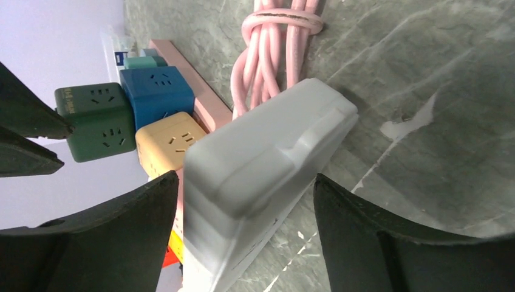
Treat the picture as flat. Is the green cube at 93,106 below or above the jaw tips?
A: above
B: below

A: above

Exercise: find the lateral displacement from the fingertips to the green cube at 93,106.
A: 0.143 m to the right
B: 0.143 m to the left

B: 0.143 m to the left

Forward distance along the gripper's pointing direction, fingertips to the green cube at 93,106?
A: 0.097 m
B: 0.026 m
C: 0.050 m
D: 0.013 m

A: 0.097 m

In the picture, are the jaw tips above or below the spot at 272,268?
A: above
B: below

A: above

